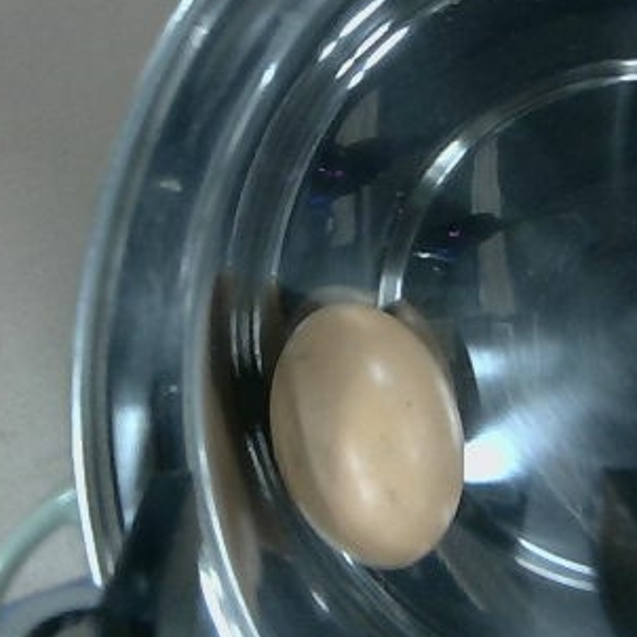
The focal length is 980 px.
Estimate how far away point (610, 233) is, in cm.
24.9
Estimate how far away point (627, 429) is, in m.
0.248
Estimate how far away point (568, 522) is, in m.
0.247
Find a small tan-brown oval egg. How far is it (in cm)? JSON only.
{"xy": [365, 429], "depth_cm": 21.4}
